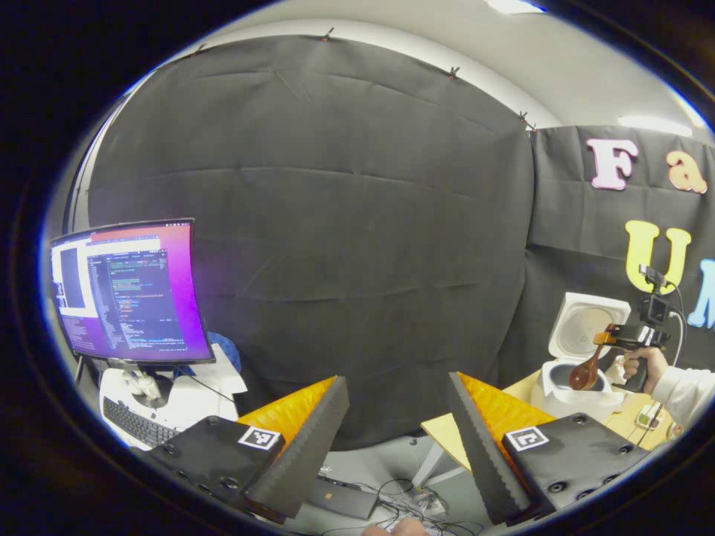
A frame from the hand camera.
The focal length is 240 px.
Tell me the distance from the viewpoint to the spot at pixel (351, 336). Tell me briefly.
Around 795 millimeters.

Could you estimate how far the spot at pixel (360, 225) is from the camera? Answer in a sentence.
Its depth is about 738 millimeters.

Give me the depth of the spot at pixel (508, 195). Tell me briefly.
Approximately 924 millimeters.

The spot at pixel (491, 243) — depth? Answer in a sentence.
The spot at pixel (491, 243) sits about 925 millimeters away.

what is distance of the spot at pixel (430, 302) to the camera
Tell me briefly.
Roughly 876 millimeters.

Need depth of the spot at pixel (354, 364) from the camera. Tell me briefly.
Maybe 817 millimeters.

